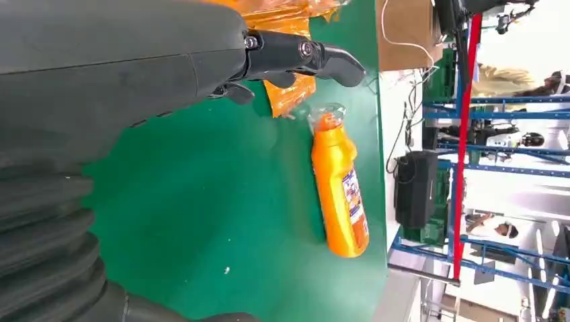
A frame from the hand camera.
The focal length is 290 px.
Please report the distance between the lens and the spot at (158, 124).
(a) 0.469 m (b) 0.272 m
b
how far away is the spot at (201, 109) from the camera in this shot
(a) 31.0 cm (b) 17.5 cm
a
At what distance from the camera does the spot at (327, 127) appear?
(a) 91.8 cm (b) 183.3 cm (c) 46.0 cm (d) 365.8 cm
c
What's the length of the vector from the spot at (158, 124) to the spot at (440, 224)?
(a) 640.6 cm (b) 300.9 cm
b
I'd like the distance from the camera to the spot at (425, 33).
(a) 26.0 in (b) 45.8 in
a
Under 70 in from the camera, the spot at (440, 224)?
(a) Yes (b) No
b
